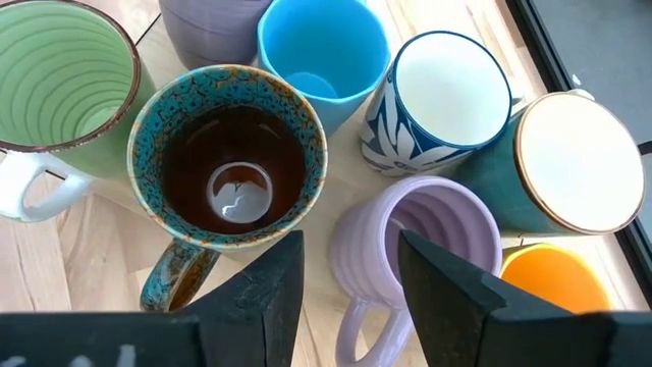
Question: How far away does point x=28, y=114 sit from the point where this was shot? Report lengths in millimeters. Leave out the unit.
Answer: 198

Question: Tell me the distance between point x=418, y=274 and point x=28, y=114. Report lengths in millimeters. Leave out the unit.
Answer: 243

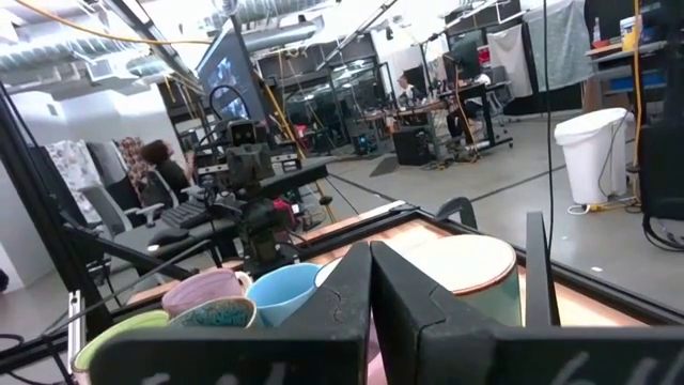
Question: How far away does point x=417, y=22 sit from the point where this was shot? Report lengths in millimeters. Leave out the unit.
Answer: 5389

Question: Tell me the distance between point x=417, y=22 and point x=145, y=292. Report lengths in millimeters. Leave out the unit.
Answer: 5668

